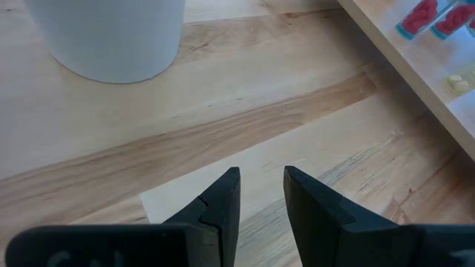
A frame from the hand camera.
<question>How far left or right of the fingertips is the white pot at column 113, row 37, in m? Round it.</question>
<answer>left by 0.08 m</answer>
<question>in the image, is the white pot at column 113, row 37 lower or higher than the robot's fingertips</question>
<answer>higher</answer>
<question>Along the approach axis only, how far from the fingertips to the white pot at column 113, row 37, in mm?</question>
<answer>44 mm</answer>
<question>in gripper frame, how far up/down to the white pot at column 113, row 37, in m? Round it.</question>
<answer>up by 0.06 m</answer>
